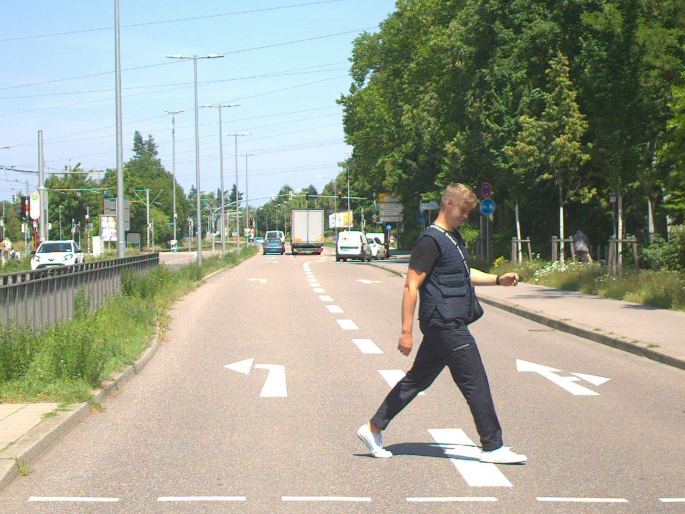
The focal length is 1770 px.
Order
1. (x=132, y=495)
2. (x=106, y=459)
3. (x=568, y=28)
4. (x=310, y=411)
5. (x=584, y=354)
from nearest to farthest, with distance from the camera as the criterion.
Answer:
(x=132, y=495), (x=106, y=459), (x=310, y=411), (x=584, y=354), (x=568, y=28)

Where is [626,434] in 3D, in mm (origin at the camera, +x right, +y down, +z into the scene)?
(2132, 1320, 13345)

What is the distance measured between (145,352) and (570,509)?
416 inches

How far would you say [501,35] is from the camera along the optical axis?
63.0 metres

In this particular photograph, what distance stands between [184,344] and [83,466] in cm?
1247

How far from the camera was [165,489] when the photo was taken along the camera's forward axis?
1050 centimetres

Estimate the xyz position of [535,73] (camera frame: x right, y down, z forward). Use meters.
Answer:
(6.38, -6.03, 58.76)

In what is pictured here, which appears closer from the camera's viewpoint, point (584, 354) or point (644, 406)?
point (644, 406)

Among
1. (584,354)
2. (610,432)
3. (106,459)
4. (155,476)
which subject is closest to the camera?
(155,476)

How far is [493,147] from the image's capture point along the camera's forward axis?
7047 cm

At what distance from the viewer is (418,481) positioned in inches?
426

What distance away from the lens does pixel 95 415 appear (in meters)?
14.2

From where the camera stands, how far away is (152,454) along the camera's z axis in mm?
12042

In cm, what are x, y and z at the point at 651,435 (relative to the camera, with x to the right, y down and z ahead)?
(232, 133, 1337)

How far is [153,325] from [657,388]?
338 inches

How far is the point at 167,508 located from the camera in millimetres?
9634

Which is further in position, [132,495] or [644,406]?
[644,406]

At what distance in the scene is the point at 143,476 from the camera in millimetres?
10909

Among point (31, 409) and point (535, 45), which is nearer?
point (31, 409)

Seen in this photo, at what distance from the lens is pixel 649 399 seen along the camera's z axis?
1628cm

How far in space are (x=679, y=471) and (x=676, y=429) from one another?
97.1 inches

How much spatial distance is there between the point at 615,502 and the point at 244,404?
598 centimetres

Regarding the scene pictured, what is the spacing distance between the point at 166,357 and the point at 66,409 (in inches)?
274
